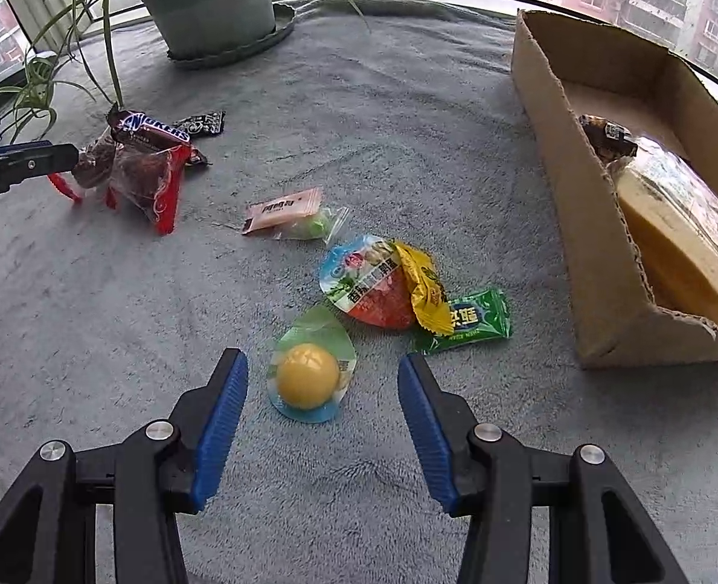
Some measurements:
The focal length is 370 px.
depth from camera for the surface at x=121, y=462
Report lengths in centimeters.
5.9cm

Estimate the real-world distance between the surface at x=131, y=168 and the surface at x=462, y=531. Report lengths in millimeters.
260mm

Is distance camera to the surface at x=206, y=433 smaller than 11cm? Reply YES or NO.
YES

